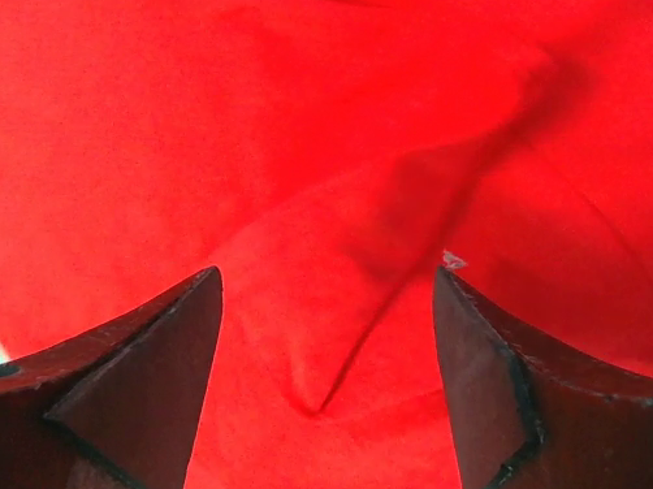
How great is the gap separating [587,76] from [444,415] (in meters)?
0.131

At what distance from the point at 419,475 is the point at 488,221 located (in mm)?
117

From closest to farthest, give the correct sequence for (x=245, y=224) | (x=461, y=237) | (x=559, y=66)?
(x=559, y=66) → (x=461, y=237) → (x=245, y=224)

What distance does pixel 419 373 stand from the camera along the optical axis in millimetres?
191

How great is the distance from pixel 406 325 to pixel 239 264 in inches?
2.75

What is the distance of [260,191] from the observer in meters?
0.188

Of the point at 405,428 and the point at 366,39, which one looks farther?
the point at 405,428

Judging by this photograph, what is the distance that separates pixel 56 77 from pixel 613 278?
0.709 ft

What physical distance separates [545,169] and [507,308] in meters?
0.048

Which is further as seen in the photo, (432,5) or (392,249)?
(392,249)

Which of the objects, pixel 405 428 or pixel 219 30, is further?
pixel 405 428

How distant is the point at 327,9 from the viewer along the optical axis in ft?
0.495

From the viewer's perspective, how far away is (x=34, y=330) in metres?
0.286

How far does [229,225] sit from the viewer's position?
200mm

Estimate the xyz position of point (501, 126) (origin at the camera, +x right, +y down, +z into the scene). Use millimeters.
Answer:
(51, -34, 144)

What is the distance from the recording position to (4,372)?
0.256ft

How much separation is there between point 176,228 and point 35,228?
0.087 meters

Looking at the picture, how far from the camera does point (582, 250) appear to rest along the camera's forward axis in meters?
0.150

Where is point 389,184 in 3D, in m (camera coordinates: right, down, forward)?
(0.021, -0.020, 0.166)

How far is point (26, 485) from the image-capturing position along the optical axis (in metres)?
0.066

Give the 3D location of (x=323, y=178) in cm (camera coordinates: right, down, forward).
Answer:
(-0.1, -2.3, 17.5)

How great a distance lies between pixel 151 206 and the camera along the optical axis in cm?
21.3

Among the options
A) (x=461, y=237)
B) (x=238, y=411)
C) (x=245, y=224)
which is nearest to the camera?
(x=461, y=237)
